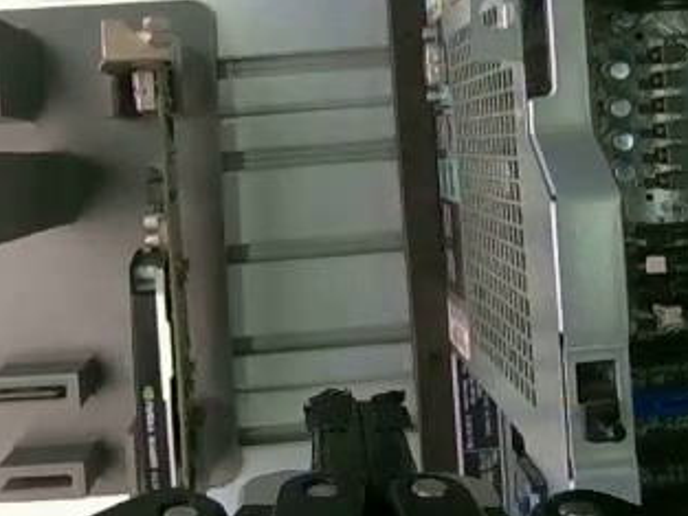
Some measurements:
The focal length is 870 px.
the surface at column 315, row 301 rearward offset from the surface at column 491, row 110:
0.123 metres.
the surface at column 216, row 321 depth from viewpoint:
0.370 metres.
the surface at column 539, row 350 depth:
0.229 metres.
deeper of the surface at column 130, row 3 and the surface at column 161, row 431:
The surface at column 130, row 3.
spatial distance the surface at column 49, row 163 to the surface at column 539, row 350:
0.197 metres.
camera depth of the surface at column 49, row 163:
0.324 metres.
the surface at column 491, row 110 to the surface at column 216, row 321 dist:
0.167 metres.
